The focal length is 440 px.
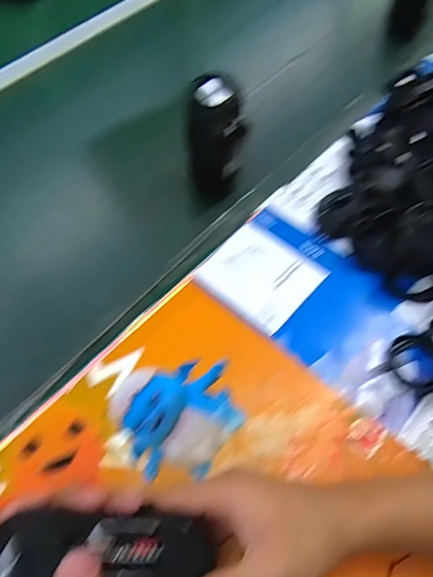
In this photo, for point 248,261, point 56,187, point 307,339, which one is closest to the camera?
point 307,339

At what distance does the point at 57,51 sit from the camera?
34.22 inches

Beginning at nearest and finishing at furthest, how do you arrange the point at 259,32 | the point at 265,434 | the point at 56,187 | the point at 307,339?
the point at 265,434 < the point at 307,339 < the point at 259,32 < the point at 56,187

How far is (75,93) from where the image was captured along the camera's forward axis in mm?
947

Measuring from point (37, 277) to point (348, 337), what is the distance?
0.783 m

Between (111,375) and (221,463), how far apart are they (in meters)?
0.146

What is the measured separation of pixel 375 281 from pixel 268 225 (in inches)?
5.66

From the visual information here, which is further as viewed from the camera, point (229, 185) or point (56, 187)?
point (56, 187)

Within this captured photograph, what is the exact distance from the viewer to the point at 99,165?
1.011 m

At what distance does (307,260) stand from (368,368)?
0.468ft

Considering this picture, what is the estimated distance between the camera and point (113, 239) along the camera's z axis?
1064 mm

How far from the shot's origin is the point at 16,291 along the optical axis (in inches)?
39.75

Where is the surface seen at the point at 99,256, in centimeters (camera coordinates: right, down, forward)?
(-28.2, -7.7, 106.4)

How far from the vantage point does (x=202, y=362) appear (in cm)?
46.3

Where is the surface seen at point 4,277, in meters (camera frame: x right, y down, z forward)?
(-0.487, -0.026, 1.015)

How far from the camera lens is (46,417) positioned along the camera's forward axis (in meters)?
0.440

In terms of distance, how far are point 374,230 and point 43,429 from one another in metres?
0.401

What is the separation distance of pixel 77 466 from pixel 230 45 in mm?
841

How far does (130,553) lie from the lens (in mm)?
279

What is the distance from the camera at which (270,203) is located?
567mm

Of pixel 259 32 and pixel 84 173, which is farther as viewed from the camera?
pixel 84 173

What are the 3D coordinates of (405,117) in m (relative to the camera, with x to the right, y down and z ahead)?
(0.272, -0.247, 0.639)

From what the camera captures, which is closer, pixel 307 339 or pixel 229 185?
pixel 307 339
